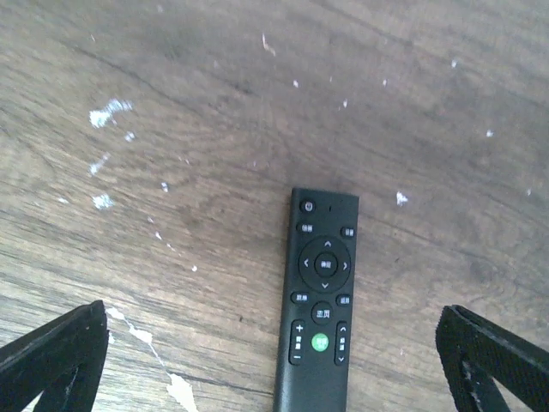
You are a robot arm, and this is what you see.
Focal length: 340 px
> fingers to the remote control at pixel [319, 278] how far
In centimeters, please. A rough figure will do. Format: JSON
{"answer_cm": 8}
